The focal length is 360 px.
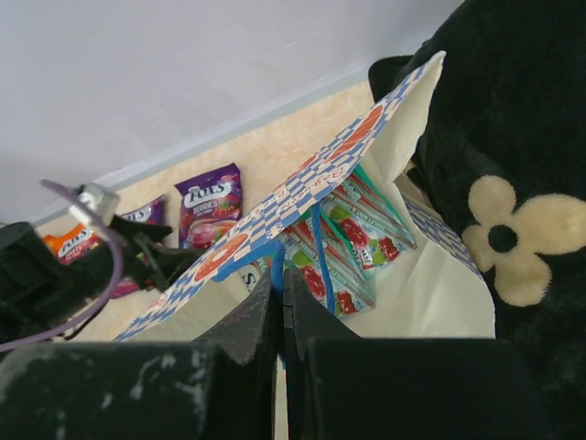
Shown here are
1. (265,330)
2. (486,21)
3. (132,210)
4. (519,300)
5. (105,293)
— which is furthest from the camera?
(132,210)

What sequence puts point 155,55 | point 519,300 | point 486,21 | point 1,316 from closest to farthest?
point 519,300 < point 486,21 < point 1,316 < point 155,55

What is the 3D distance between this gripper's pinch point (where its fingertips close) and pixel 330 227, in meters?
0.327

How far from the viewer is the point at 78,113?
586 millimetres

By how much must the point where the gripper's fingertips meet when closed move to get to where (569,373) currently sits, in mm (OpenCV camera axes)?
(173, 72, 68)

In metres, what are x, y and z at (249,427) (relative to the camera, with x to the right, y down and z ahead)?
(-0.006, 0.030, 0.052)

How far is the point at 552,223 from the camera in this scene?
0.225m

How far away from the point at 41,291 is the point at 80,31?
33.0 centimetres

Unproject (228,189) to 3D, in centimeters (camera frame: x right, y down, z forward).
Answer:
(-10.4, -5.5, 58.0)

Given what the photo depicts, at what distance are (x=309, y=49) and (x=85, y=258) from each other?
42.3 cm

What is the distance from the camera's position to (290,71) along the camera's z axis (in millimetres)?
565

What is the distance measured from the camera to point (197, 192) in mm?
614

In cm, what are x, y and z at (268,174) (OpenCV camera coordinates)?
(-3.9, -7.8, 58.1)

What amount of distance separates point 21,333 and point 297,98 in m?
0.493

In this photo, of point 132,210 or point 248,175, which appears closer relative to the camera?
point 248,175

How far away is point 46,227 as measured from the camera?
2.701 ft

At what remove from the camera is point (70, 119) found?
1.959 feet

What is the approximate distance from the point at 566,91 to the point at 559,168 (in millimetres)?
49

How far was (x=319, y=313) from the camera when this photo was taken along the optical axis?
9.4 centimetres

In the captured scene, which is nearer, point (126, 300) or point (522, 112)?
point (522, 112)

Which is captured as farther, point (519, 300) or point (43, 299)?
point (43, 299)

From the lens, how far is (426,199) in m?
0.440

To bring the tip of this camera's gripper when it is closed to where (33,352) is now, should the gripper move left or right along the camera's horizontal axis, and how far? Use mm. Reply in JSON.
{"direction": "left", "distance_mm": 21}

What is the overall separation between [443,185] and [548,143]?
110mm

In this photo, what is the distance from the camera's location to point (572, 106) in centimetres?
22.1

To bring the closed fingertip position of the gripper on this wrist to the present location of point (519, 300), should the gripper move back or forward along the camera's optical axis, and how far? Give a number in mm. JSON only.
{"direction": "forward", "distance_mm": 96}

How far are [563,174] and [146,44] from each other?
50.3 centimetres
